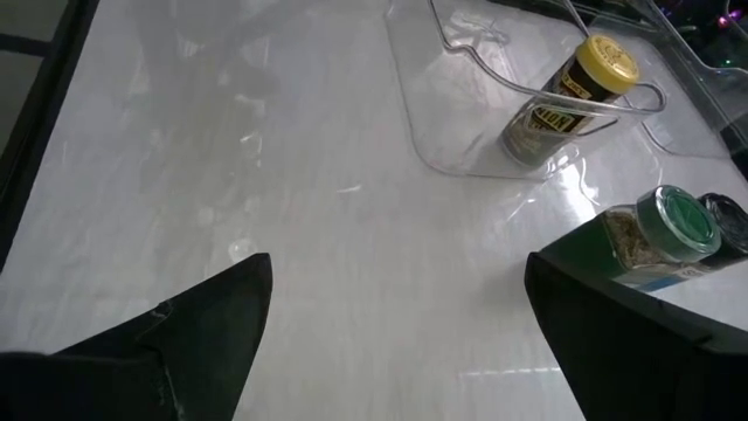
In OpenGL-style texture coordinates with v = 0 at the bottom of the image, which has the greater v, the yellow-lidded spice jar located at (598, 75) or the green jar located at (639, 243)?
The yellow-lidded spice jar
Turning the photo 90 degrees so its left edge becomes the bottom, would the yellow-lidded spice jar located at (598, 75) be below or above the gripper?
Above
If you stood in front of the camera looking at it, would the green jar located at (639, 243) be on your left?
Yes
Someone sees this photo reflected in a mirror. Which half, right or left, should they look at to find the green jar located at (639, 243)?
Left
